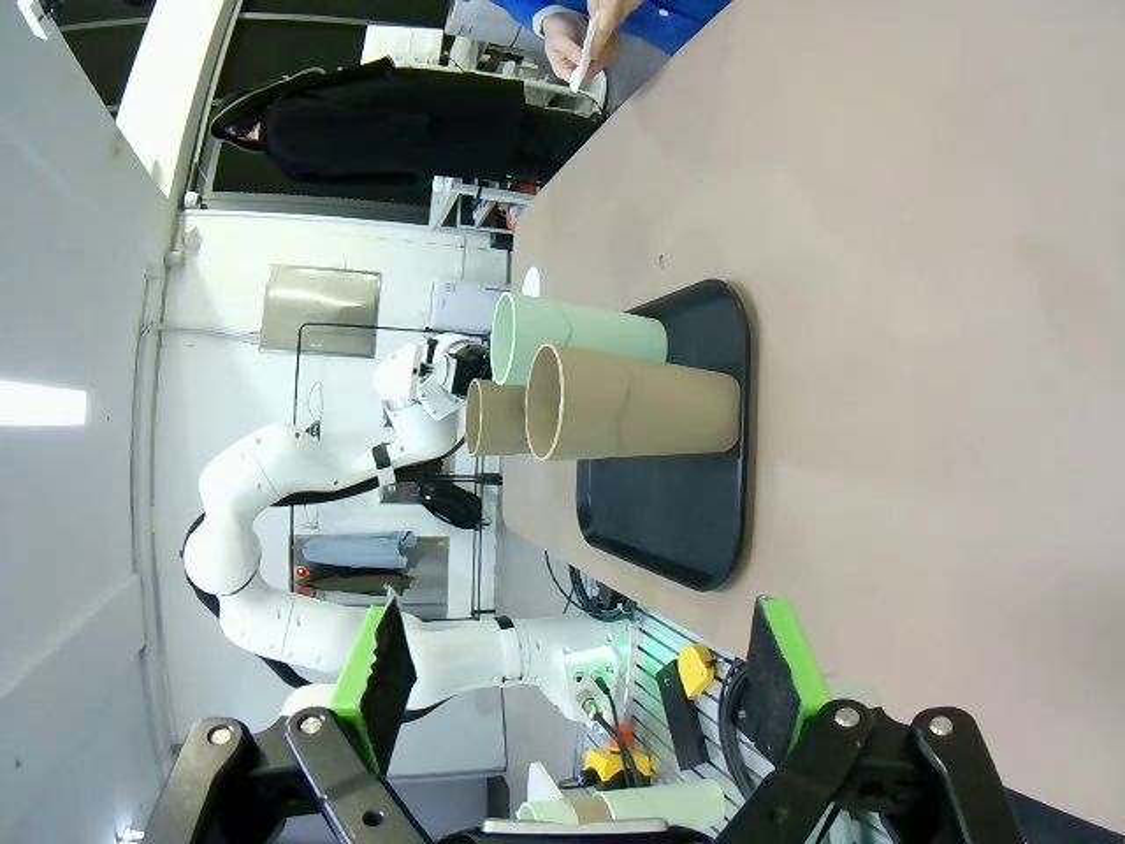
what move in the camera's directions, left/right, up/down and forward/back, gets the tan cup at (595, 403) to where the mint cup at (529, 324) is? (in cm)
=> Left: 5.1 centimeters / up: 7.6 centimeters / forward: 11.4 centimeters.
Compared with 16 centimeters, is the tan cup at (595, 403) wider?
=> No.
